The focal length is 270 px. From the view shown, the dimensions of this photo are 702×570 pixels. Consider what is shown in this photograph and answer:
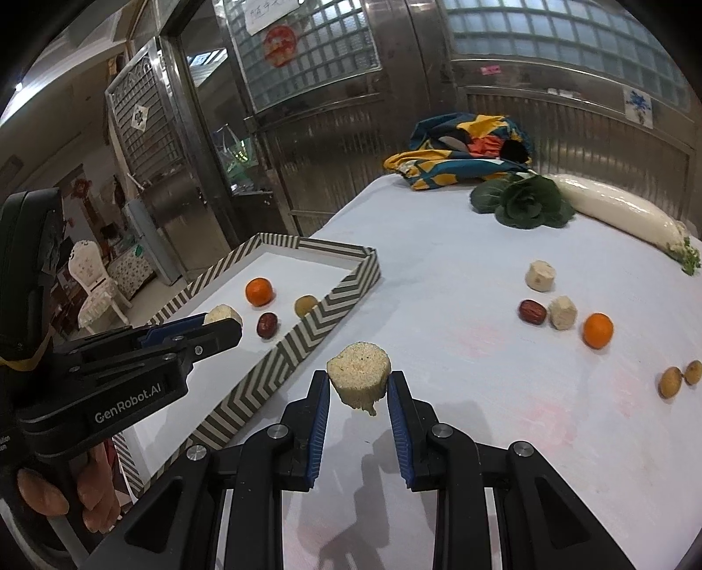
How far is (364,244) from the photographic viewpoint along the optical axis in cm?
37.0

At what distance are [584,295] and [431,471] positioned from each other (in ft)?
0.903

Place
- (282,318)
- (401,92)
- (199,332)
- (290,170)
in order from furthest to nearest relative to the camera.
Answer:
(290,170)
(401,92)
(282,318)
(199,332)

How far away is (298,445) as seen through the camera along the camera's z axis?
75mm

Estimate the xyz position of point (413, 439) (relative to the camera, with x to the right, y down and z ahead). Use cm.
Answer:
(1.9, 4.0, 7.6)

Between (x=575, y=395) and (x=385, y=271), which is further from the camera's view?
(x=385, y=271)

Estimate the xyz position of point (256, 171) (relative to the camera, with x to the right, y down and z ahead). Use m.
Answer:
(-0.592, -0.870, 1.440)

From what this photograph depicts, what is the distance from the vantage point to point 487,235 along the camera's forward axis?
32.4 cm

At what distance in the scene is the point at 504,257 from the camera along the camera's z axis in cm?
28.3

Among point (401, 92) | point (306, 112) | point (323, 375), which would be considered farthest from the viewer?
point (306, 112)

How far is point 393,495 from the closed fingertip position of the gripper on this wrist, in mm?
84

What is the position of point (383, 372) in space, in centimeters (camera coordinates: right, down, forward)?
(1.4, 2.7, 11.8)

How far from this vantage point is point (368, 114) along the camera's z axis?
0.644 meters

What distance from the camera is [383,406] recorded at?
192mm

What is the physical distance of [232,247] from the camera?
1.873 m

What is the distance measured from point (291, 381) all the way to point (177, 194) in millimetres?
2107

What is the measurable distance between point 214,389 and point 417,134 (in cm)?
65.4

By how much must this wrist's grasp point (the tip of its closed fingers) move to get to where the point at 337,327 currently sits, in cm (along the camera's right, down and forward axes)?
(-1.6, -2.1, 13.4)

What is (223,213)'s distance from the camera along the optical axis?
1.729 meters

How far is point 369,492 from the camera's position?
147 mm

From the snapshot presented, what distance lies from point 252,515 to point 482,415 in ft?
0.551

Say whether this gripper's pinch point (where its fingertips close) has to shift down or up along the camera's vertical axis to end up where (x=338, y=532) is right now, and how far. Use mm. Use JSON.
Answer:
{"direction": "down", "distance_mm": 102}

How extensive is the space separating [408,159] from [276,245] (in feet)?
1.061

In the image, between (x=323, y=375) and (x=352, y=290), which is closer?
(x=323, y=375)

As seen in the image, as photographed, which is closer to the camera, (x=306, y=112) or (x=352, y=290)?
(x=352, y=290)

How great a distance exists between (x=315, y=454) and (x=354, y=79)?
869 millimetres

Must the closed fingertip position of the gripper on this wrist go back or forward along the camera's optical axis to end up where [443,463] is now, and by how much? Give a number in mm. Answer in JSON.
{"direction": "back", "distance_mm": 62}
